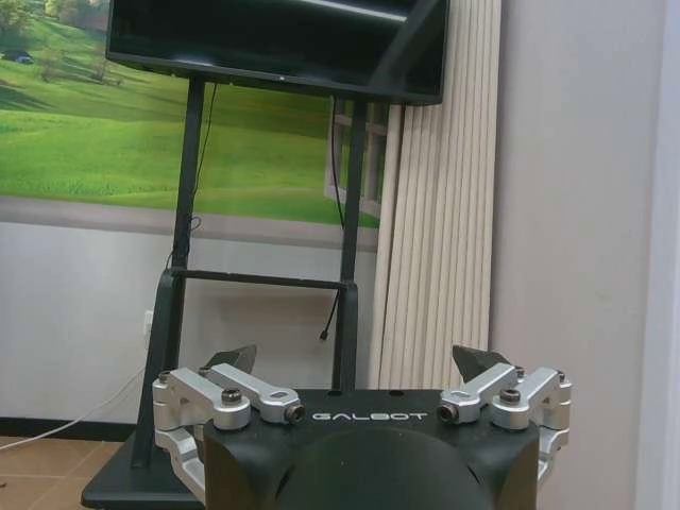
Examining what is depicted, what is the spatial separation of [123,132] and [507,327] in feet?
4.58

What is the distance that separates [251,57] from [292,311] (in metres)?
0.80

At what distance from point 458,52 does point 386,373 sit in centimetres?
106.1

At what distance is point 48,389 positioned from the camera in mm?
1367

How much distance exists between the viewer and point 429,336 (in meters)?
1.32

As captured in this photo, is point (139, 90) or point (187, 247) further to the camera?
point (139, 90)

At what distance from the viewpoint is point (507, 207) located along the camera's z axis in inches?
51.42

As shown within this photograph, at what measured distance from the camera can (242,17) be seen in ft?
3.85

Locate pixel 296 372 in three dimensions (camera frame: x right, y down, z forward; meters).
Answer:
(-0.130, 0.387, 1.432)

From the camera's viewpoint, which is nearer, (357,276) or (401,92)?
(401,92)

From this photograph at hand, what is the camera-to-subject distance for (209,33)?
3.818 feet

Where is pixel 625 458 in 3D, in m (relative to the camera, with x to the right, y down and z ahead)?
(0.562, 0.384, 0.800)

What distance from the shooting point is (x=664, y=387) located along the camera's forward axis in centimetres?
71.5

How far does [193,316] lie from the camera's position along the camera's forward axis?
1404 millimetres

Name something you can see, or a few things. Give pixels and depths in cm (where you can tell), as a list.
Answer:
- pleated curtain (441, 190): 132.6 cm
- TV stand (180, 265)

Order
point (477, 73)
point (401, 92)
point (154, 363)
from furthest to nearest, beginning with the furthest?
point (477, 73), point (401, 92), point (154, 363)

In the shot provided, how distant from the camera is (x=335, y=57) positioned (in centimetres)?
120.6

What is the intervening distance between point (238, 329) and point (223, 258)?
24.7cm
